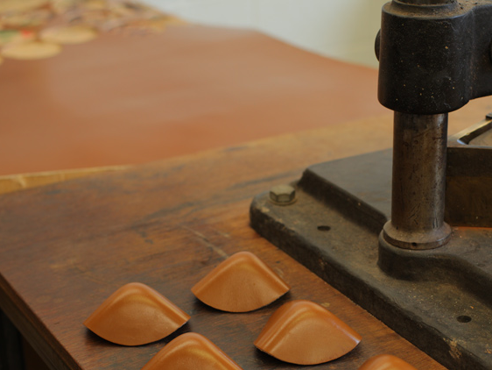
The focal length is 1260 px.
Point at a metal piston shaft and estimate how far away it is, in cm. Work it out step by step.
Location: (418, 183)
Endpoints: (416, 248), (421, 115)
Span in pixels = sqrt((421 - 416)**2 + (248 - 115)**2) = 133 px
True span ~ 10.9 cm
Depth = focal length * true span / span in pixels = 1260 * 10.9 / 133 = 103.3 cm
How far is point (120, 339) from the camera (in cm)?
100.7
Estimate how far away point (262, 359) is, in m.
0.99
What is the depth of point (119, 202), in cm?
127.1
